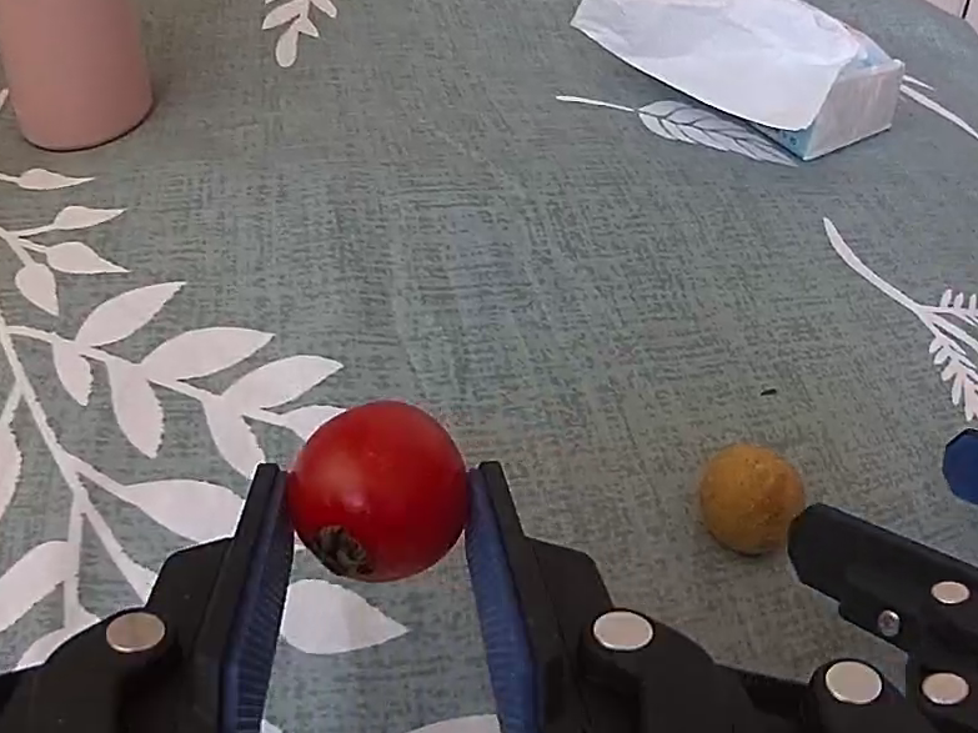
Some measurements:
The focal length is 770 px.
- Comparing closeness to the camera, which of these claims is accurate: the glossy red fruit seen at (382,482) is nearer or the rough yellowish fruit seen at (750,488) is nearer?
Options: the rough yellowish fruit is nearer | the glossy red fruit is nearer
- the glossy red fruit is nearer
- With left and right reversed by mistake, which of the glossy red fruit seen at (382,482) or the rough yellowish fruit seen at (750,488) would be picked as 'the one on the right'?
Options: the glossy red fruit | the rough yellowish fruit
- the glossy red fruit
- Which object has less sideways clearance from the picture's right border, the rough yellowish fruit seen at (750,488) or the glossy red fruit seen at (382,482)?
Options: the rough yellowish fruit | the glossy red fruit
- the rough yellowish fruit
